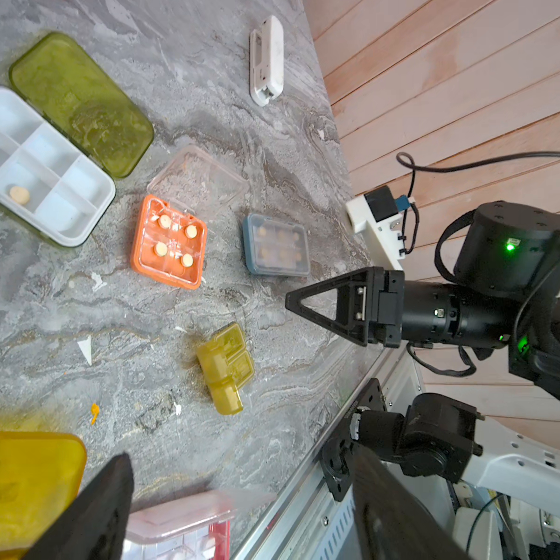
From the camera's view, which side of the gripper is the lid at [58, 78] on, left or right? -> left
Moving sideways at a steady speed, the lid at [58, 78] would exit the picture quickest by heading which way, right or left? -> left
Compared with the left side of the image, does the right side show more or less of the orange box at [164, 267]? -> less
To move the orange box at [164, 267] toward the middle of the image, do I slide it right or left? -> right
